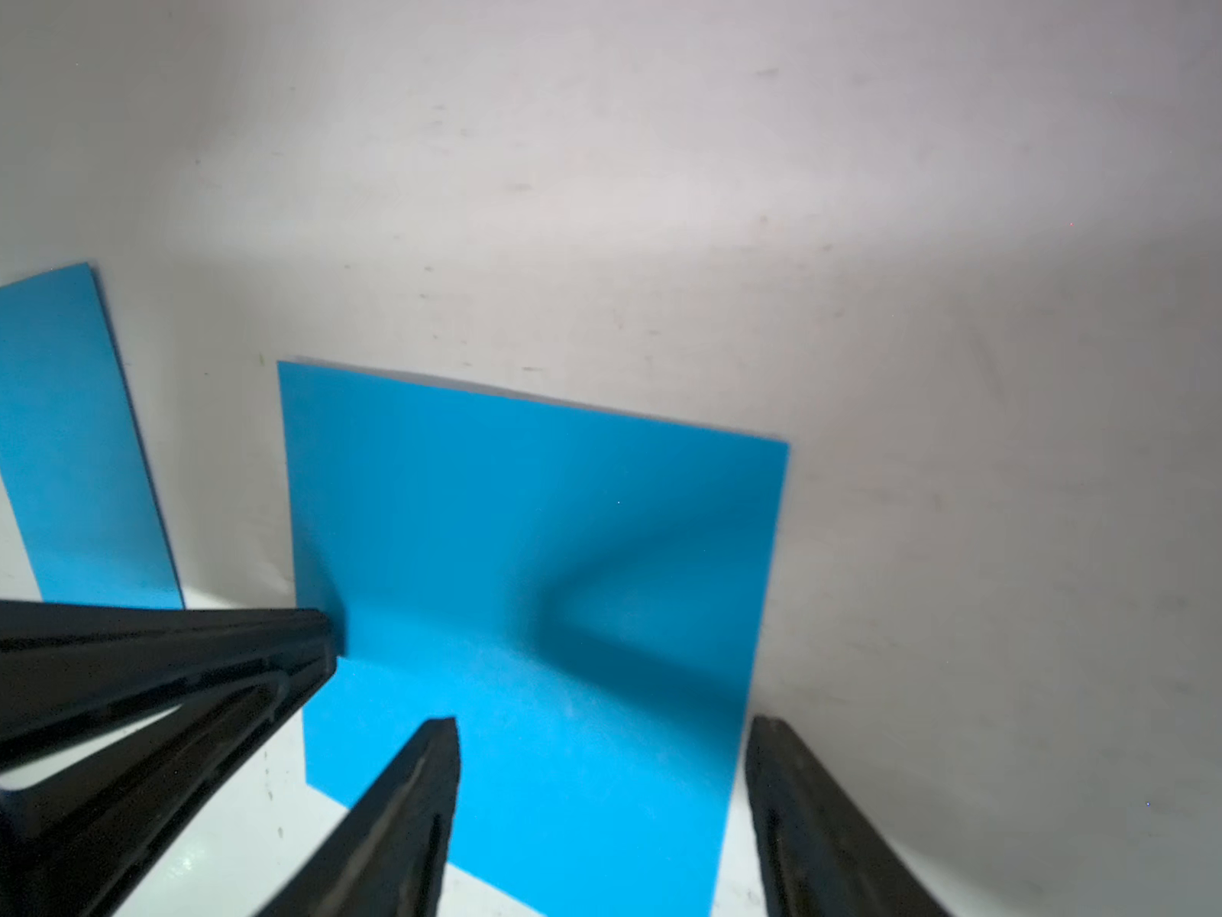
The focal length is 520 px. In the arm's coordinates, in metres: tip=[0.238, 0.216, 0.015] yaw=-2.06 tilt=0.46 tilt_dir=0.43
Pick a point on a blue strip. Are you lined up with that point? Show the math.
Blue strip: at (31, 332)
Going straight down, the gripper lands at: (620, 704)
Offset right in the picture ≈ -0.197 m
Offset up in the picture ≈ 0.072 m
Picture right, in the arm's axes = (cos(yaw), sin(yaw)) = (cos(-2.06), sin(-2.06)) = (-0.470, -0.883)
Picture up, in the arm's axes = (-sin(yaw), cos(yaw)) = (0.883, -0.470)
Move = offset right × picture right + offset up × picture up = -0.197 × (-0.470, -0.883) + 0.072 × (0.883, -0.470) = (0.156, 0.140) m
New position = tip + move = (0.238, 0.216) + (0.156, 0.140) = (0.394, 0.356) m
Length of the move = √(0.156² + 0.140²) = 0.210 m
Lined up (within 0.02 m)? 0.210 ≥ 0.02, so no
